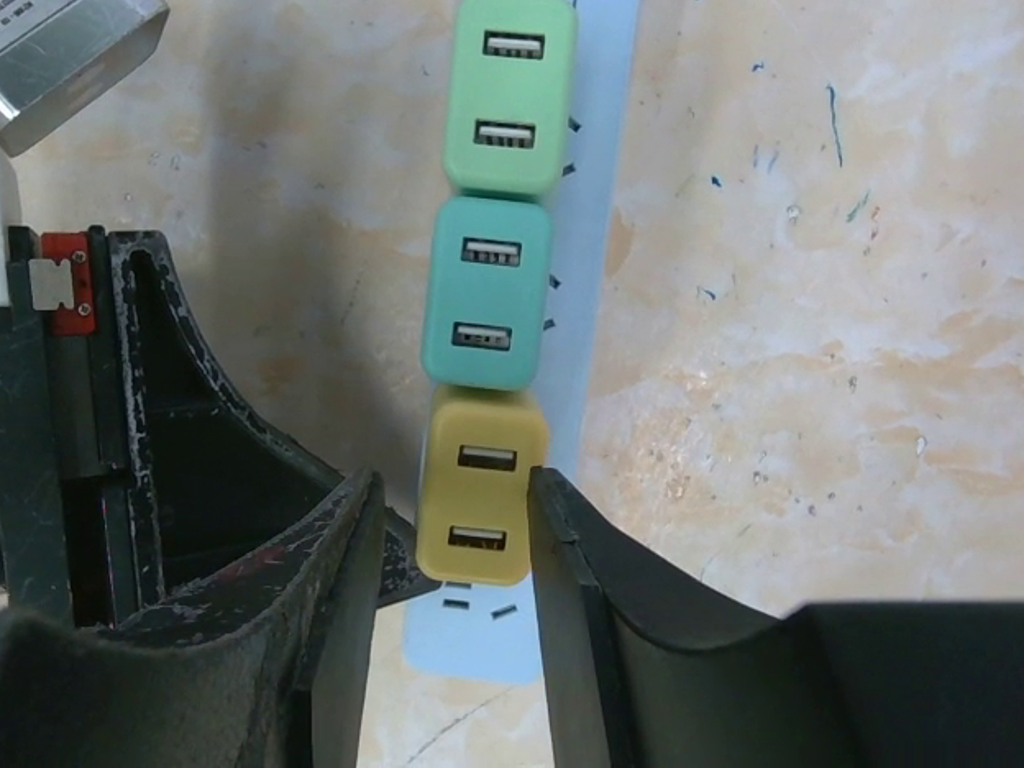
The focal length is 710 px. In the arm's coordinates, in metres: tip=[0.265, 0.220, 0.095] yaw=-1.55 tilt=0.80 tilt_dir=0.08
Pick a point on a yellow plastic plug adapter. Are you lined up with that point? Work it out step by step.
Yellow plastic plug adapter: at (489, 432)
Going straight down, the gripper lands at: (461, 470)
Gap right in the image ~ 0.006 m
Gap up in the image ~ 0.009 m
Image right, in the arm's axes = (cos(yaw), sin(yaw)) = (cos(-1.55), sin(-1.55)) = (0.021, -1.000)
Image up, in the arm's axes = (-sin(yaw), cos(yaw)) = (1.000, 0.021)
Move = gap right * image right + gap up * image up = 0.006 * (0.021, -1.000) + 0.009 * (1.000, 0.021) = (0.009, -0.006) m
New position = tip + move = (0.265, 0.220) + (0.009, -0.006) = (0.274, 0.214) m
Length of the move = sqrt(0.009**2 + (-0.006)**2) = 0.011 m
Lined up (within 0.02 m)? 0.011 < 0.02, so yes
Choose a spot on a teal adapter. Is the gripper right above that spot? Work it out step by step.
Teal adapter: at (489, 255)
Going straight down, the gripper lands at: (461, 470)
Gap right in the image ~ 0.006 m
Gap up in the image ~ 0.046 m
Image right, in the arm's axes = (cos(yaw), sin(yaw)) = (cos(-1.55), sin(-1.55)) = (0.021, -1.000)
Image up, in the arm's axes = (-sin(yaw), cos(yaw)) = (1.000, 0.021)
Move = gap right * image right + gap up * image up = 0.006 * (0.021, -1.000) + 0.046 * (1.000, 0.021) = (0.046, -0.005) m
New position = tip + move = (0.265, 0.220) + (0.046, -0.005) = (0.311, 0.215) m
Length of the move = sqrt(0.046**2 + (-0.005)**2) = 0.046 m
Lined up (within 0.02 m)? 0.046 >= 0.02, so no
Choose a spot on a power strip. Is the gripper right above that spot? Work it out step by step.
Power strip: at (470, 624)
Going straight down, the gripper lands at: (461, 470)
Gap right in the image ~ 0.000 m
Gap up in the image ~ -0.056 m
Image right, in the arm's axes = (cos(yaw), sin(yaw)) = (cos(-1.55), sin(-1.55)) = (0.021, -1.000)
Image up, in the arm's axes = (-sin(yaw), cos(yaw)) = (1.000, 0.021)
Move = gap right * image right + gap up * image up = 0.000 * (0.021, -1.000) + (-0.056) * (1.000, 0.021) = (-0.056, -0.001) m
New position = tip + move = (0.265, 0.220) + (-0.056, -0.001) = (0.209, 0.219) m
Length of the move = sqrt((-0.056)**2 + (-0.001)**2) = 0.056 m
Lined up (within 0.02 m)? 0.056 >= 0.02, so no
